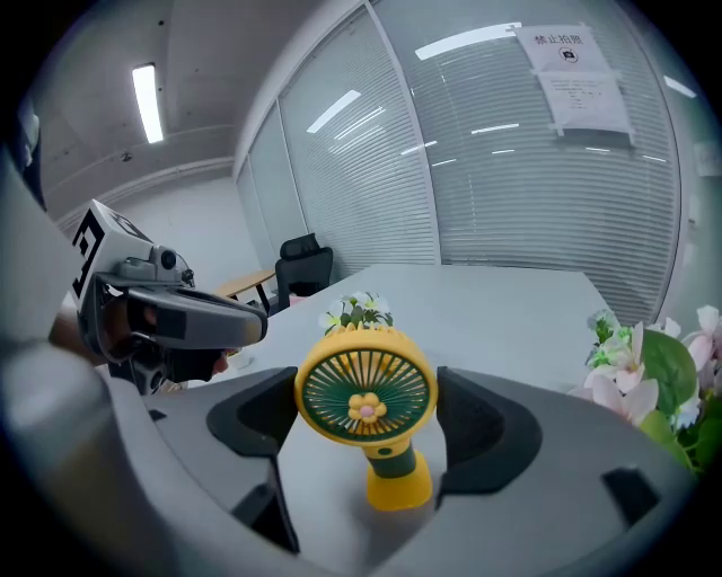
Operator: Between the spot at x=380, y=290 and the fan seen at x=366, y=406, how far is it? Report lengths in cm. Use a full sentence.
Robot: The real-world distance between the fan seen at x=366, y=406 and the spot at x=380, y=290 is approximately 57.0 cm.
Operator: Of the spot at x=499, y=339 and the fan seen at x=366, y=406, which lies nearer to the camera? Use a full sentence.
Robot: The nearer to the camera, of the spot at x=499, y=339 and the fan seen at x=366, y=406, is the fan seen at x=366, y=406.
Operator: Which is closer to the camera if you compare the spot at x=263, y=149 and the spot at x=295, y=373? Use a full sentence.
Robot: Of the spot at x=263, y=149 and the spot at x=295, y=373, nearest the camera position is the spot at x=295, y=373.
Operator: Need the closer of the spot at x=484, y=206 and the spot at x=379, y=355 to the camera. Use a full sentence.
Robot: The spot at x=484, y=206 and the spot at x=379, y=355 differ in depth, and the closer of them is the spot at x=379, y=355.
Operator: From where this photo was taken, how far away is the spot at x=380, y=290? Report lengths in cm. Use a full sentence.
Robot: From where the picture was taken, the spot at x=380, y=290 is about 63.6 cm away.
Operator: distance from camera to the spot at x=404, y=351? Report lengths in cm. Use a full sentence.
Robot: The estimated depth of the spot at x=404, y=351 from the camera is 7.1 cm.
